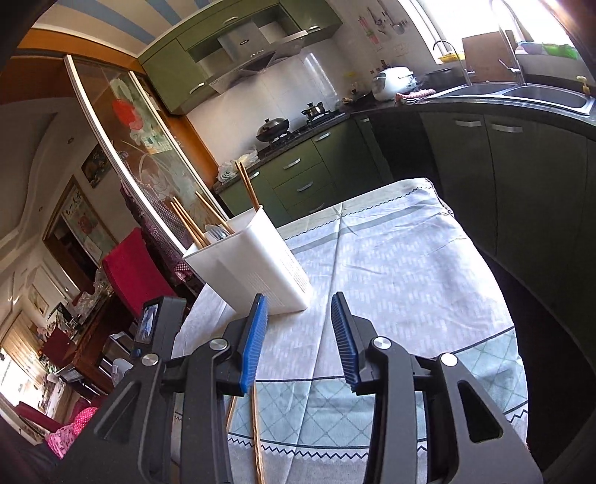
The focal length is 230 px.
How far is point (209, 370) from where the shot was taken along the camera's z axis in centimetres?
6.3

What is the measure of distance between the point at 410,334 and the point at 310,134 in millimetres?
1723

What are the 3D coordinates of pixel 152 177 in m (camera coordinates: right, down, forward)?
(-0.779, -0.372, 1.028)

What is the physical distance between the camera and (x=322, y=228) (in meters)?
0.504

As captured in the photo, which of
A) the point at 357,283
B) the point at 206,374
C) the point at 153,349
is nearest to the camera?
the point at 206,374

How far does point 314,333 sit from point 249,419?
0.145 metres

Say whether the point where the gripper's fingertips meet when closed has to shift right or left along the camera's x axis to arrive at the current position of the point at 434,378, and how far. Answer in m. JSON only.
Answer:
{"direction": "right", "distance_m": 0.049}

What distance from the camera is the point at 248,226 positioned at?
26.0cm

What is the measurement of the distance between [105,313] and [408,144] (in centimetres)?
229.9

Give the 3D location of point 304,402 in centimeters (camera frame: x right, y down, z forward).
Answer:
(0.9, 17.4, 21.3)

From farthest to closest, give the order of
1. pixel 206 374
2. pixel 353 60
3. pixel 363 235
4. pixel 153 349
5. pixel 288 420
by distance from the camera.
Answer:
1. pixel 353 60
2. pixel 363 235
3. pixel 288 420
4. pixel 153 349
5. pixel 206 374

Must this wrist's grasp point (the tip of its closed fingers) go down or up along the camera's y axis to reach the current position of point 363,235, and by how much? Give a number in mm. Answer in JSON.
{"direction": "up", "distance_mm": 55}

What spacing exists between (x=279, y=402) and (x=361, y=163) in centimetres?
187.4

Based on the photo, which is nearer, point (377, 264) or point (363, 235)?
point (377, 264)

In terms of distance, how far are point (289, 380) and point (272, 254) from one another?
0.528 feet

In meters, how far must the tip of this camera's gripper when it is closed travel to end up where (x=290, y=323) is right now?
0.214

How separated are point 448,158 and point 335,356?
39.10 inches

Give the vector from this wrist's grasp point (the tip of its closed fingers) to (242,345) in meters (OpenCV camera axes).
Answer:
(-0.021, 0.001, -0.049)

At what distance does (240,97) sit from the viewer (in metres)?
1.874

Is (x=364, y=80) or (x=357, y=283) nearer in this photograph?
(x=357, y=283)

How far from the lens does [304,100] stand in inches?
76.74

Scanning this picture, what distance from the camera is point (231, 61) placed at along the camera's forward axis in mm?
1653

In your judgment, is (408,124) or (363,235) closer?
(363,235)

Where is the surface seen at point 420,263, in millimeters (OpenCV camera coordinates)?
(171, 24, 282)

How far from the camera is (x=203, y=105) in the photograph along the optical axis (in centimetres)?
186.2

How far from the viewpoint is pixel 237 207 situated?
1.862 metres

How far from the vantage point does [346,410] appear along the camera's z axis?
0.183m
